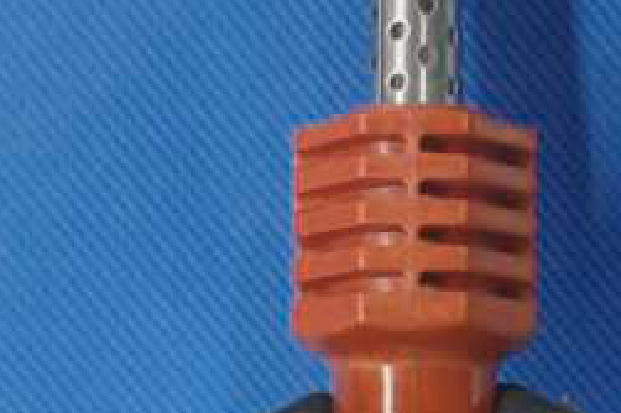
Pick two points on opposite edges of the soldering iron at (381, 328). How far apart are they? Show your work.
Physical size ≈ 2.3 cm
Edges: (293, 328), (533, 328)
Apparent size = 533 − 293 = 240 px
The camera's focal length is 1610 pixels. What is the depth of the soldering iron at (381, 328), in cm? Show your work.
Depth = focal length × physical size ÷ apparent size = 1610 × 2.3 ÷ 240 = 15.4 cm
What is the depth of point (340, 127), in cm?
15.5
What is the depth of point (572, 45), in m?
0.176
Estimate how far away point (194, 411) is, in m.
0.182
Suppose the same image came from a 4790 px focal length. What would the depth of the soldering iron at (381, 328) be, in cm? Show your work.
Depth = focal length × physical size ÷ apparent size = 4790 × 2.3 ÷ 240 = 45.9 cm
